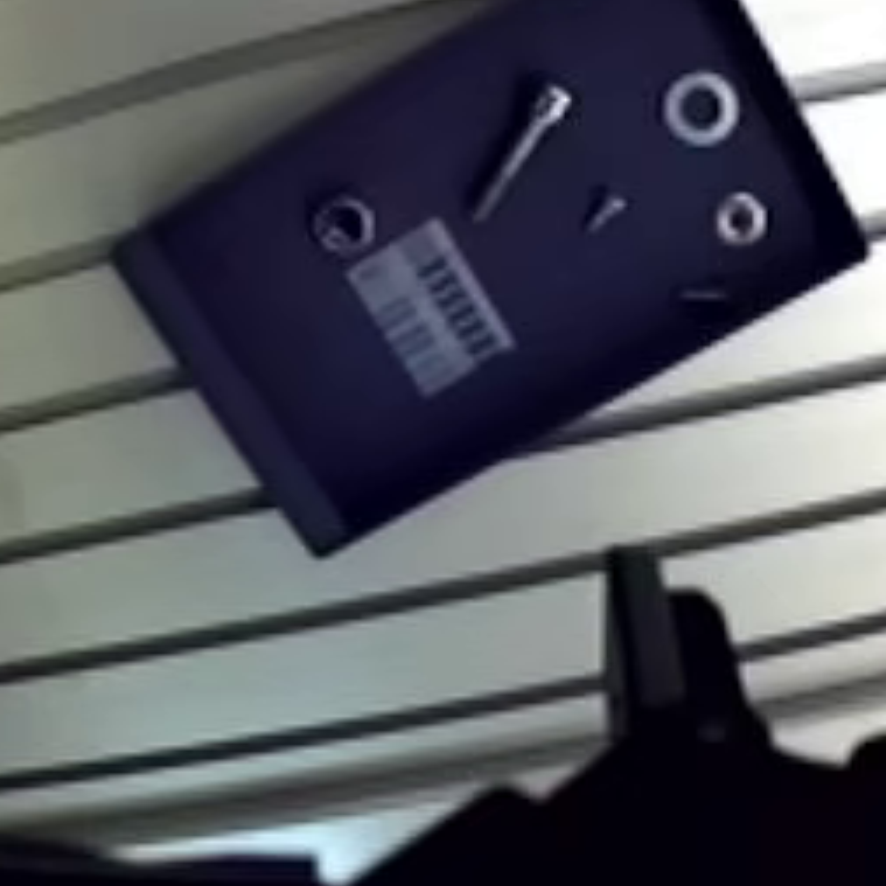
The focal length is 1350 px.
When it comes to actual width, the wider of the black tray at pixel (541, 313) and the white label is the black tray.
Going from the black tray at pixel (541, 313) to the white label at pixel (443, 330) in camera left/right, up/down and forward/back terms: 3.2cm left, 0.6cm down and 0.2cm forward.
